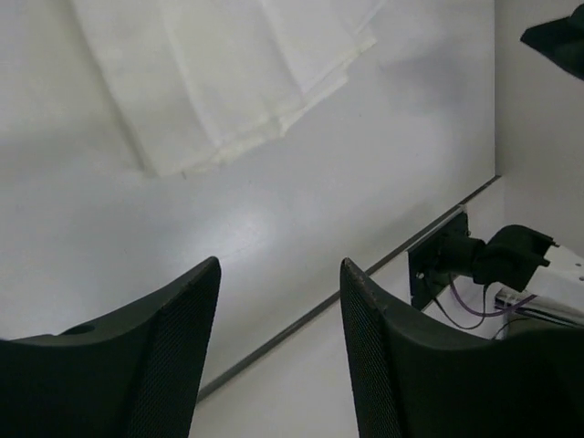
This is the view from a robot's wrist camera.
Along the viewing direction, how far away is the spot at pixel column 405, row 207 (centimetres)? 52.0
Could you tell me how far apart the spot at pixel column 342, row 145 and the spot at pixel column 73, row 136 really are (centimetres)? 27.4
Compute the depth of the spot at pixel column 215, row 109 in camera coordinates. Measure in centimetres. 30.3
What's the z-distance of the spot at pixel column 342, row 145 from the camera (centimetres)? 41.6
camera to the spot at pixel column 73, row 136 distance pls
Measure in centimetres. 23.7
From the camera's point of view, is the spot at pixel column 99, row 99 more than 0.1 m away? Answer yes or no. Yes.
